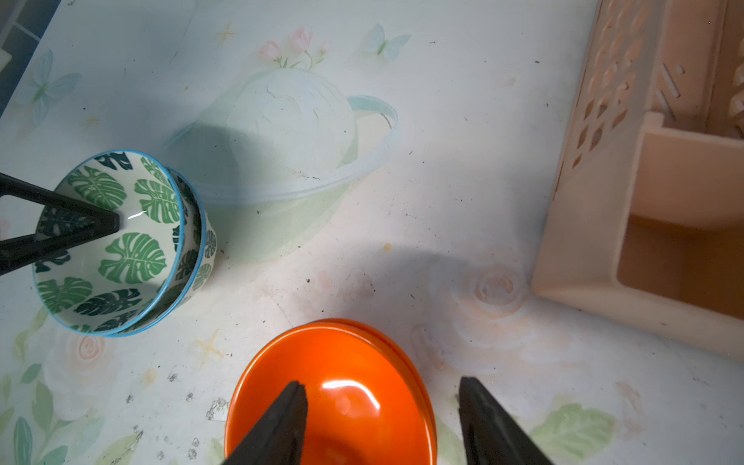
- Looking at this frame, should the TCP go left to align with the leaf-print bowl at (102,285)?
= yep
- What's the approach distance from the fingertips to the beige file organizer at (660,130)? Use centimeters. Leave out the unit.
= 5.2
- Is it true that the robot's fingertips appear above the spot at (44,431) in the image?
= yep
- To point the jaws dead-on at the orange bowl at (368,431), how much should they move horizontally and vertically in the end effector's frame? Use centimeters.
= left by 0.4 and down by 9.0
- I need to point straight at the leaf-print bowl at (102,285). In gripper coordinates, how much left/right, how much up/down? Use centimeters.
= left by 22.3 and down by 3.9
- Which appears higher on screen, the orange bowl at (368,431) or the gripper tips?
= the gripper tips
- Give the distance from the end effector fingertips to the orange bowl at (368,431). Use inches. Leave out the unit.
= 3.8
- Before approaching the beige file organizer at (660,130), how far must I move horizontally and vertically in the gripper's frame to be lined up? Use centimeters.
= right by 11.6 and up by 7.7
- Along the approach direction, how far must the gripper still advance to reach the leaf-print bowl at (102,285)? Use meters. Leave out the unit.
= 0.110
